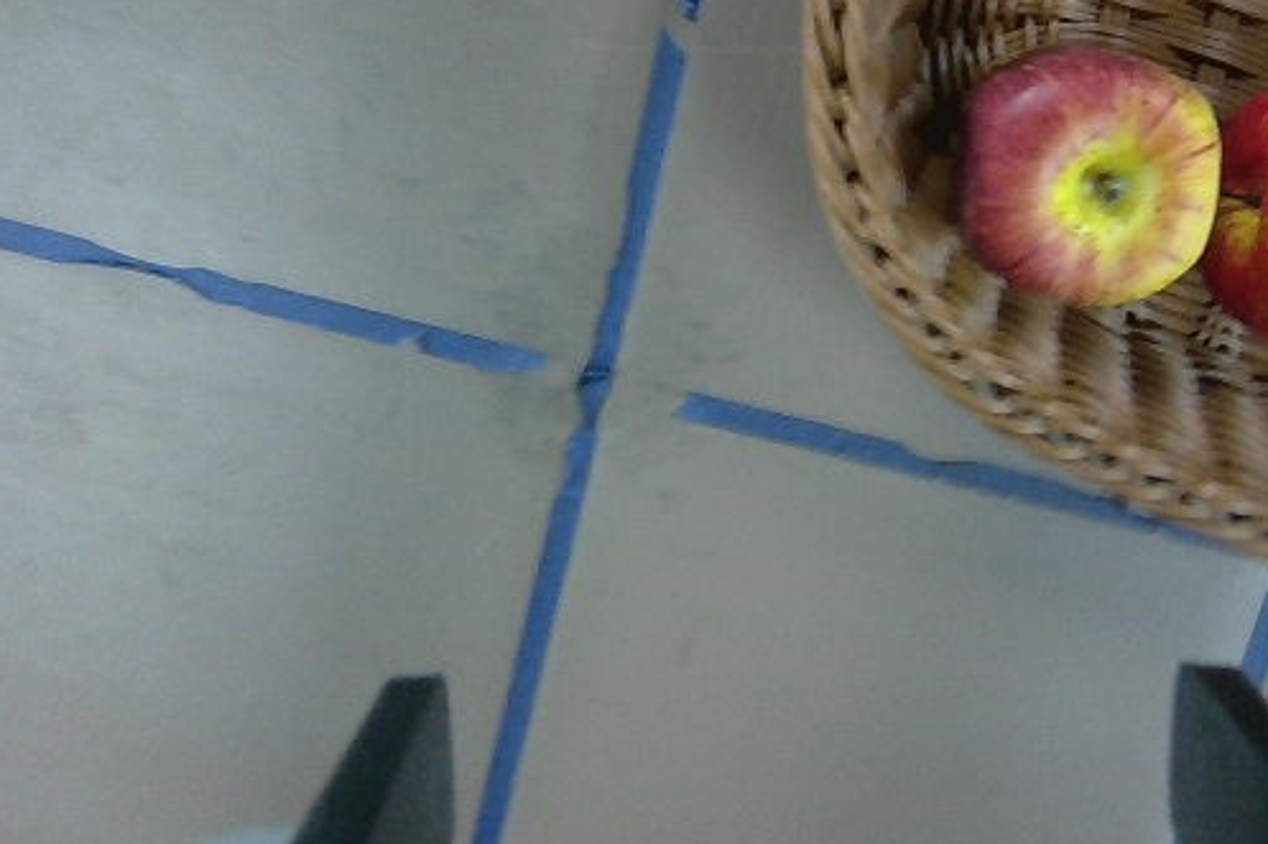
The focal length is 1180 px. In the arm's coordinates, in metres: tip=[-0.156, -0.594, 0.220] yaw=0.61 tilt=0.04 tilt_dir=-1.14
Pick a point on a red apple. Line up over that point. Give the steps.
Red apple: at (1095, 149)
Going straight down, the gripper lands at: (762, 360)
Offset right in the picture ≈ 0.080 m
Offset up in the picture ≈ 0.067 m
Picture right, in the arm's axes = (cos(yaw), sin(yaw)) = (cos(0.61), sin(0.61)) = (0.820, 0.573)
Picture up, in the arm's axes = (-sin(yaw), cos(yaw)) = (-0.573, 0.820)
Move = offset right × picture right + offset up × picture up = 0.080 × (0.820, 0.573) + 0.067 × (-0.573, 0.820) = (0.027, 0.101) m
New position = tip + move = (-0.156, -0.594) + (0.027, 0.101) = (-0.129, -0.493) m
Length of the move = √(0.027² + 0.101²) = 0.105 m
Lined up already (within 0.02 m)? 0.105 ≥ 0.02, so no
